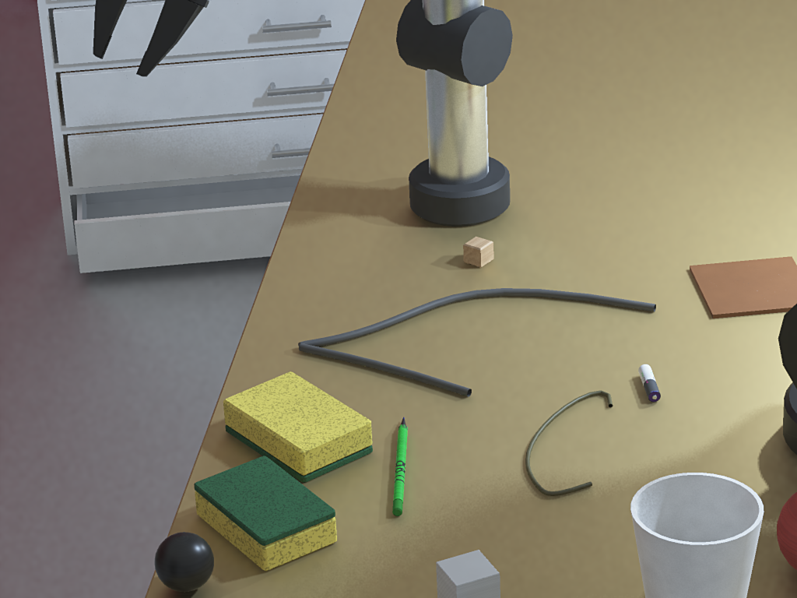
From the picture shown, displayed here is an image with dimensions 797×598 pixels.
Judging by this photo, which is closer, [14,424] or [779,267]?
[779,267]

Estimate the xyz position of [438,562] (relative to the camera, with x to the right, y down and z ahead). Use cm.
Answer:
(2.8, 18.5, 174.1)

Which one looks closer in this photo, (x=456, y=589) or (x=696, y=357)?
(x=456, y=589)

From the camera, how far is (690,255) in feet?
7.250

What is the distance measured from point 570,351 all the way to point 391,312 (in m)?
0.169

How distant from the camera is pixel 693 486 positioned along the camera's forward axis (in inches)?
67.54

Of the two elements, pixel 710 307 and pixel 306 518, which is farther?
pixel 710 307

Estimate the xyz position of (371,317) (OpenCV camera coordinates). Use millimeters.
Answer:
(-23, 16, 2134)

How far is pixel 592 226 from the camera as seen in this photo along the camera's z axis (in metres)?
2.270

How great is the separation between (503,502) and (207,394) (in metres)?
1.630

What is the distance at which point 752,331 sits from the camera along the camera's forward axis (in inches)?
82.03

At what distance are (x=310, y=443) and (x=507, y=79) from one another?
30.83 inches

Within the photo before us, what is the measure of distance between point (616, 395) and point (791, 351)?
180mm

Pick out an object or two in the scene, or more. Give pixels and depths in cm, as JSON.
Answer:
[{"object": "sponge", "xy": [265, 512], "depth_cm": 181.6}, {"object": "tile", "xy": [747, 286], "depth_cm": 214.5}]

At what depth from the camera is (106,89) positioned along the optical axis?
3.726 meters

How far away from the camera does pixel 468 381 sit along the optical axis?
2030mm

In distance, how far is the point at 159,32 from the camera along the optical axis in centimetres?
192.2

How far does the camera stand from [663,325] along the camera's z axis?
2098 mm
